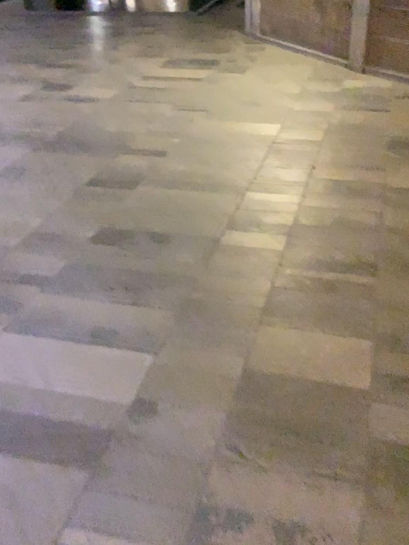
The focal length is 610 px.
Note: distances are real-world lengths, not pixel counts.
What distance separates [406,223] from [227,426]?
5.06 feet

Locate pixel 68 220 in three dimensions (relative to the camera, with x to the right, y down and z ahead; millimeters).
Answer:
(-668, -255, 3011)

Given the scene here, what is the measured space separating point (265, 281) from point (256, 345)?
0.41 metres

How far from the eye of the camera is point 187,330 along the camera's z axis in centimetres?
223

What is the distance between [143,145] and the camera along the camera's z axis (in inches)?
154

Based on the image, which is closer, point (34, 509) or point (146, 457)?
point (34, 509)

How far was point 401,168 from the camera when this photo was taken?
11.4 feet

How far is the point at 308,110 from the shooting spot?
4.43 metres

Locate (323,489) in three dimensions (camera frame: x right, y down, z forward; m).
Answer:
(0.31, 0.56, 1.61)

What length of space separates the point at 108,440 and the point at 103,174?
2.04 metres

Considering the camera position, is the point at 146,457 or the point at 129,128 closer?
the point at 146,457

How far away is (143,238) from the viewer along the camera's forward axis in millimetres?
2831

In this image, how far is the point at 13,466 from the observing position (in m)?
1.72

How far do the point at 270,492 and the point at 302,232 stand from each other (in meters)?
1.46

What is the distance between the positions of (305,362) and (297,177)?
1.58 m

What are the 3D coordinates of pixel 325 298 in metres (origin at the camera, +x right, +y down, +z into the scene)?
(0.47, 0.10, 2.36)

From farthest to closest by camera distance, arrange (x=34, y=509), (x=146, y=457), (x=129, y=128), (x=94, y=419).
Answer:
(x=129, y=128)
(x=94, y=419)
(x=146, y=457)
(x=34, y=509)

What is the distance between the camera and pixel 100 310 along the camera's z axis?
2356mm

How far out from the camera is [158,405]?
6.22 feet

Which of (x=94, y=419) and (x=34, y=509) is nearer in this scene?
(x=34, y=509)

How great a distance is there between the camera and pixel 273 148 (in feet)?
12.4

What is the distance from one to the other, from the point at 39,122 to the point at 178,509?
137 inches

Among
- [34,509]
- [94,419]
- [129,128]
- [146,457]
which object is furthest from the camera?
[129,128]
